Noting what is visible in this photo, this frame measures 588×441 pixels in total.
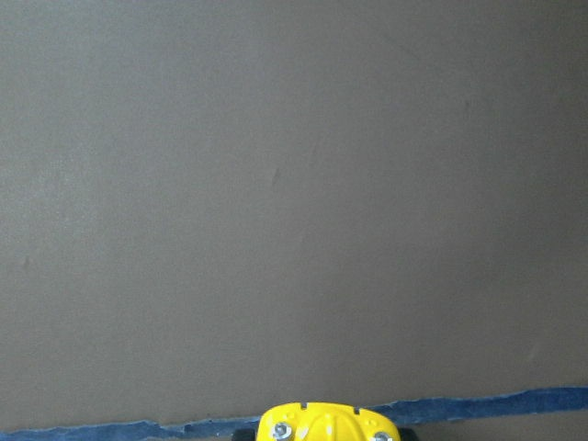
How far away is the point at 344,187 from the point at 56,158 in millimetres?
145

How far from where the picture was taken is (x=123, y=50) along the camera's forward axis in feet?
0.720

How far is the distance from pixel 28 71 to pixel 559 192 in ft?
0.879

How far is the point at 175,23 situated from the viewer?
218mm

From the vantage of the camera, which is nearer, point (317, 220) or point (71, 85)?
point (317, 220)

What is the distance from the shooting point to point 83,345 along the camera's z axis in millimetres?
203

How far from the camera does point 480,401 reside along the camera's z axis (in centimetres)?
18.3

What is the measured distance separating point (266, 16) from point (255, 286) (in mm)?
133

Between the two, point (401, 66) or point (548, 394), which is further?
point (401, 66)

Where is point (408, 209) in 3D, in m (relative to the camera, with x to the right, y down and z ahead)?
(0.052, -0.006, 0.196)

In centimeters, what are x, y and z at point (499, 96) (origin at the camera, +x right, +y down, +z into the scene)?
(9.5, -5.9, 19.8)

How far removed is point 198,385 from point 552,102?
0.680ft

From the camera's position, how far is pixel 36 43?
0.225 metres

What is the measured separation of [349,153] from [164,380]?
13.6 cm

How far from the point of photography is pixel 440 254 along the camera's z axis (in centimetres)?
19.2

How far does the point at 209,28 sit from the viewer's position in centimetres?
21.6

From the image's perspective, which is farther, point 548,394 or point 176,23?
point 176,23

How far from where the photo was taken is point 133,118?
0.704 ft

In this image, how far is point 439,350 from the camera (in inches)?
7.37

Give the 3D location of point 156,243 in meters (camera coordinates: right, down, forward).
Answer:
(-0.066, 0.010, 0.206)

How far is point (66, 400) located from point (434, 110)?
0.721 feet
